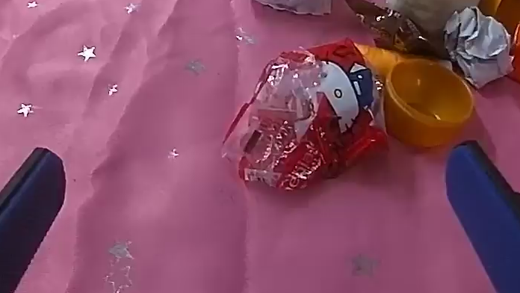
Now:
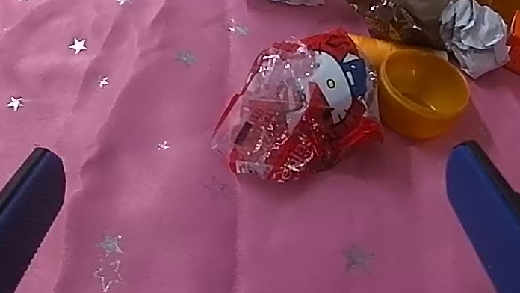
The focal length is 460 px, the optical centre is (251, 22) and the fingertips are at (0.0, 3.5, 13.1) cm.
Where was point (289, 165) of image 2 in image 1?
[297, 173]
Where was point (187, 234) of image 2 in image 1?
[197, 240]
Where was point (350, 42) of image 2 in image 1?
[357, 52]
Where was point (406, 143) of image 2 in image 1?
[411, 152]
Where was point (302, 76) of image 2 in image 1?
[309, 85]
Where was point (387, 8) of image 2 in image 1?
[393, 19]
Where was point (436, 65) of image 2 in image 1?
[441, 75]
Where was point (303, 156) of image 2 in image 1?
[311, 164]
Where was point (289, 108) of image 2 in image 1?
[297, 117]
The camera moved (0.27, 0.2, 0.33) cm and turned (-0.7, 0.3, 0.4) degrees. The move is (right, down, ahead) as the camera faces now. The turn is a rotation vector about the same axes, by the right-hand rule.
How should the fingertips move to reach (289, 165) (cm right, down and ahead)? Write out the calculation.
In image 1: (297, 173)
Lens distortion: small
Without the rotation = (297, 173) rotated by (0.7, -0.3, -0.4) degrees = (295, 166)
Disparity in x = 295 - 289 = 6 px, too small to triangulate
Depth: about 16.4 cm
Right of the camera: about 1.4 cm
Down from the camera: about 5.3 cm
Offset = (right, down, depth) - fingertips = (1.4, 5.3, 16.4) - (0.0, 3.5, 13.1) = (1.4, 1.8, 3.3) cm
Is that point where the fingertips would close? no
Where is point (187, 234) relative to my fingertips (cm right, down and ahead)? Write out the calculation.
In image 1: (197, 240)
Lens distortion: too large to triangulate
Depth: about 14.9 cm
Right of the camera: about -2.3 cm
Down from the camera: about 7.5 cm
Offset = (right, down, depth) - fingertips = (-2.3, 7.5, 14.9) - (0.0, 3.5, 13.1) = (-2.3, 4.0, 1.8) cm
Is that point where the fingertips would close? no
